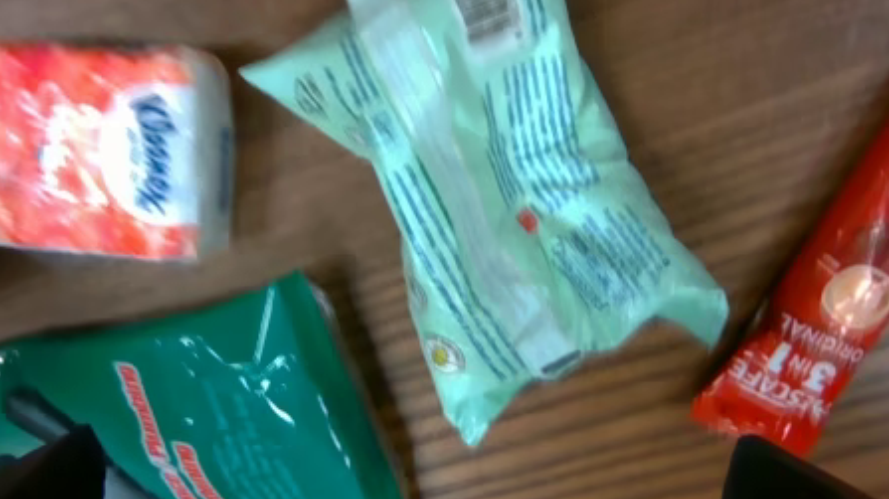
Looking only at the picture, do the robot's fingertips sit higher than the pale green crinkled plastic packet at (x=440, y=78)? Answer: no
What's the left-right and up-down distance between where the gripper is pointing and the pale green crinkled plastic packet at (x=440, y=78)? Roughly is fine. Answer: right: 6 mm, up: 40 mm
